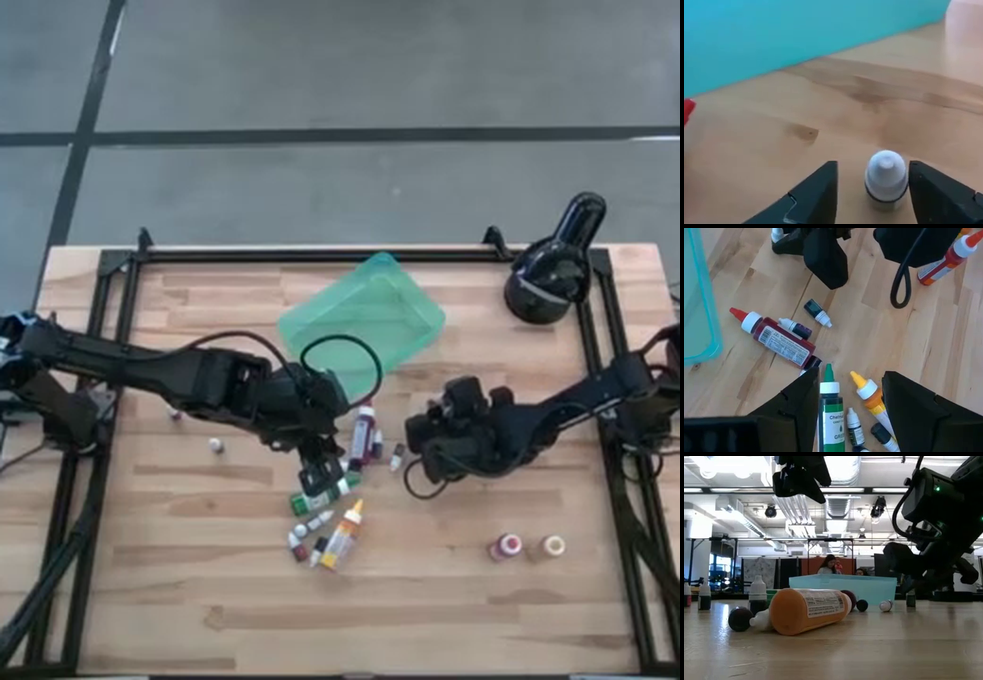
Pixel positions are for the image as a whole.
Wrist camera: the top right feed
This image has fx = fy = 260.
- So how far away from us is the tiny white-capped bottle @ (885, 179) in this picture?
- About 10.7 cm.
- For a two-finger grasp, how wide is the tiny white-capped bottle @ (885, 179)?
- Looks like 1.9 cm.
